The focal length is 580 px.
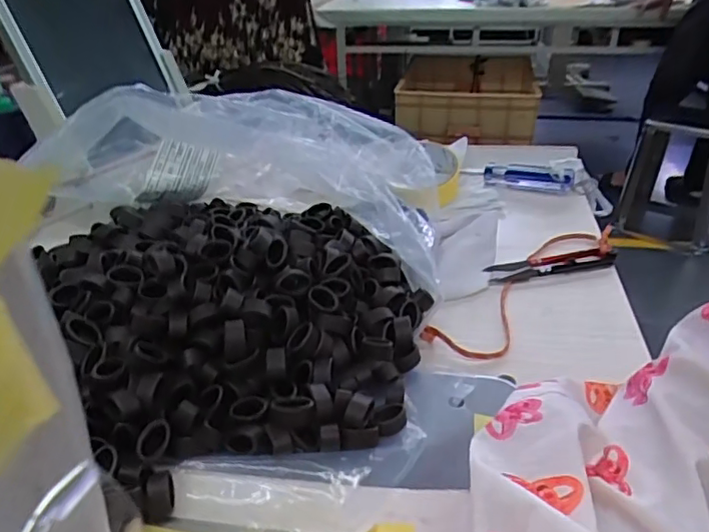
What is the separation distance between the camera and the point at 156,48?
0.597m

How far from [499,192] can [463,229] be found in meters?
0.124

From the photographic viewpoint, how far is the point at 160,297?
1.115 ft

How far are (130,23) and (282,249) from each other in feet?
1.203

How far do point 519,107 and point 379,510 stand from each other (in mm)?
2511

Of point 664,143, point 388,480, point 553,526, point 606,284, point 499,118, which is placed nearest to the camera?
point 553,526

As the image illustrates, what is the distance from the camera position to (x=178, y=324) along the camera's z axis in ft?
1.077

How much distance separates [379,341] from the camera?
1.114ft

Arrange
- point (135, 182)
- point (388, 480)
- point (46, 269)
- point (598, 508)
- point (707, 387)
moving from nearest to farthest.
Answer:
point (598, 508)
point (707, 387)
point (388, 480)
point (46, 269)
point (135, 182)

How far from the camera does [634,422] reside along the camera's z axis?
0.241 meters

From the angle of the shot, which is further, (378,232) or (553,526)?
(378,232)

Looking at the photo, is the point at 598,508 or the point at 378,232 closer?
the point at 598,508

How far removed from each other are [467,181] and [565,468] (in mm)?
426

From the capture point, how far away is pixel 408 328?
345 mm

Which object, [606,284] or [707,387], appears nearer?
[707,387]

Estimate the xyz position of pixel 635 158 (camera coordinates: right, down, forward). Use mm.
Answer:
(1093, -419, 2261)

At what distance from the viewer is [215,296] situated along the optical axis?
1.130 ft

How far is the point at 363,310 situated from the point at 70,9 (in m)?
0.386

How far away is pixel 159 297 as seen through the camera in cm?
34.0

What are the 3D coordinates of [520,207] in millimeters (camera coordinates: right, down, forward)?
(158, -56, 555)

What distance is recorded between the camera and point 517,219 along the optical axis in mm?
533

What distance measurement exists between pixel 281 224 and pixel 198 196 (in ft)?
0.377

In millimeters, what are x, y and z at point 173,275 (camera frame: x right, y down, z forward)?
(-106, 6, 341)
